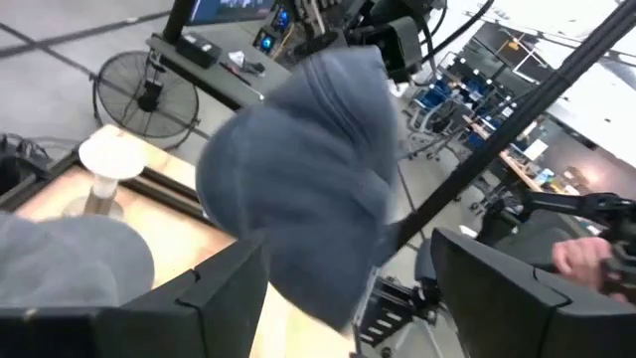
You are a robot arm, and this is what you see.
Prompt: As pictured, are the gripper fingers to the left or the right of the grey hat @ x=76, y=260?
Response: Right.

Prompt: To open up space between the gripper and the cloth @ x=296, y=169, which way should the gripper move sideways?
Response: Right.

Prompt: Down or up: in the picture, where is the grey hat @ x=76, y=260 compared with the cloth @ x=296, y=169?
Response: Down.

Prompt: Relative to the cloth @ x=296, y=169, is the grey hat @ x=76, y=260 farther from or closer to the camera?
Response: Farther.

